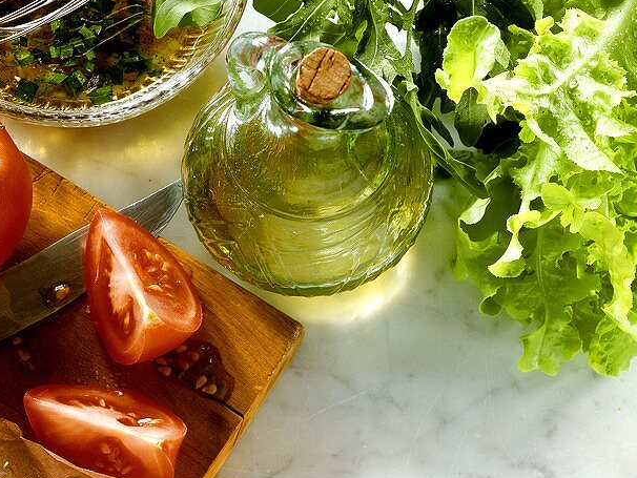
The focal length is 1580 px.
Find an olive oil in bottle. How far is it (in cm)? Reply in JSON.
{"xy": [305, 170], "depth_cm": 50.6}
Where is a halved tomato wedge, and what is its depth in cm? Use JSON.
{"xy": [107, 431], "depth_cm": 53.0}
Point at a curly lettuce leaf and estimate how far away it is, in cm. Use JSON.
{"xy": [614, 170], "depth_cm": 48.1}
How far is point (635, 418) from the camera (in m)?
0.574
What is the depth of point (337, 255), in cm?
52.9
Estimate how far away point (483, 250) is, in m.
0.541
